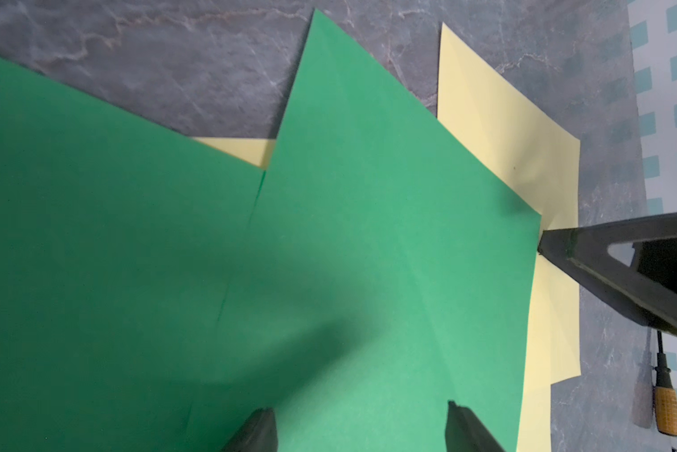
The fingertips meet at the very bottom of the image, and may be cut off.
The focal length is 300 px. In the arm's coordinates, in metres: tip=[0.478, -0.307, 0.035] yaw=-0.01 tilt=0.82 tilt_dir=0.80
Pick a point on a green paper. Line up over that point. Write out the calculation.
Green paper: at (405, 233)
Spot straight below the gripper: (326, 411)
Error right in the picture: about 0.039 m
Error up in the picture: about 0.064 m
Picture right, in the arm's axes = (cos(yaw), sin(yaw)) = (cos(-0.01), sin(-0.01)) = (1.000, -0.010)
Picture up, in the arm's axes = (-sin(yaw), cos(yaw)) = (0.010, 1.000)
Move = error right * picture right + error up * picture up = 0.039 * (1.000, -0.010) + 0.064 * (0.010, 1.000) = (0.040, 0.064) m
Target = tip + move = (0.478, -0.307) + (0.040, 0.064) = (0.518, -0.243) m
Length of the move = sqrt(0.040^2 + 0.064^2) = 0.075 m
Lined up before moving (within 0.02 m)? 0.075 >= 0.02, so no
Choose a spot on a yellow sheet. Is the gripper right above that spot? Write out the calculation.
Yellow sheet: at (518, 142)
Spot straight below the gripper: (326, 411)
Error right in the picture: about 0.145 m
Error up in the picture: about 0.132 m
Picture right, in the arm's axes = (cos(yaw), sin(yaw)) = (cos(-0.01), sin(-0.01)) = (1.000, -0.010)
Picture up, in the arm's axes = (-sin(yaw), cos(yaw)) = (0.010, 1.000)
Move = error right * picture right + error up * picture up = 0.145 * (1.000, -0.010) + 0.132 * (0.010, 1.000) = (0.146, 0.131) m
Target = tip + move = (0.478, -0.307) + (0.146, 0.131) = (0.624, -0.176) m
Length of the move = sqrt(0.146^2 + 0.131^2) = 0.196 m
Lined up (within 0.02 m)? 0.196 >= 0.02, so no
